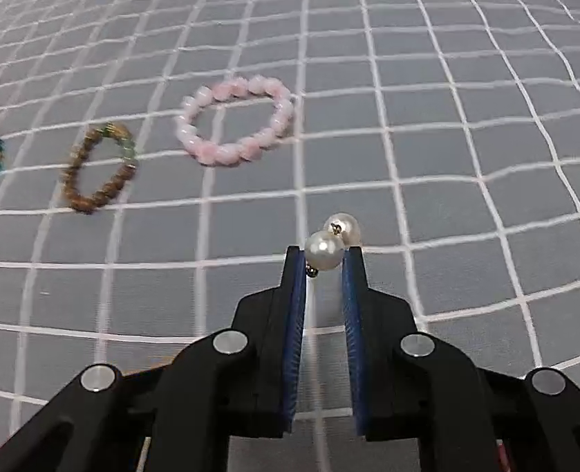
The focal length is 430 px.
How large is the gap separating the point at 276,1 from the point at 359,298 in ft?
1.060

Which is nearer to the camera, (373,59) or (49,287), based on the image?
(49,287)

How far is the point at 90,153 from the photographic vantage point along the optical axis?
248 mm

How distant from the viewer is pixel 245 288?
19.5 cm

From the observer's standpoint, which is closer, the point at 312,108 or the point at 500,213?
the point at 500,213

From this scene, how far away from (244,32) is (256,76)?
7.3cm

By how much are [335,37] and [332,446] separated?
10.48 inches

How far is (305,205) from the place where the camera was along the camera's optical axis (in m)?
0.214

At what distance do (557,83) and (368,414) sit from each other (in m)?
0.275

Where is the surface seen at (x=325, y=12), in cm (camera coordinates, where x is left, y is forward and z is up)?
(-2.7, 31.2, 18.1)

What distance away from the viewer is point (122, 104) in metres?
0.270

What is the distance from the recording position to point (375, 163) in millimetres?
222

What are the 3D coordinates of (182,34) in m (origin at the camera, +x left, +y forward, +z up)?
(0.092, 0.314, 0.161)

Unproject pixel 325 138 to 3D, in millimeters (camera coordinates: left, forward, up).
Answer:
(-20, 234, 54)

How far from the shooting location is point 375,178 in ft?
0.714

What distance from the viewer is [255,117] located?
249mm

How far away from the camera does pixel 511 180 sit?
20.7 cm

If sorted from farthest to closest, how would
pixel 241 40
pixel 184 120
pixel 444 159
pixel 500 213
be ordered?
pixel 241 40 > pixel 184 120 > pixel 444 159 > pixel 500 213

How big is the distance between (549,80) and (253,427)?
0.286m

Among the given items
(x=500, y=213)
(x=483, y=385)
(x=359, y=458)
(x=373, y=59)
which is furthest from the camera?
(x=373, y=59)

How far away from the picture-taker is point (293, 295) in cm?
10.0

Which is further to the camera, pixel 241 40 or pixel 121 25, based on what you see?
pixel 121 25

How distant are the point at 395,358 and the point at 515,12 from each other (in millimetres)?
347
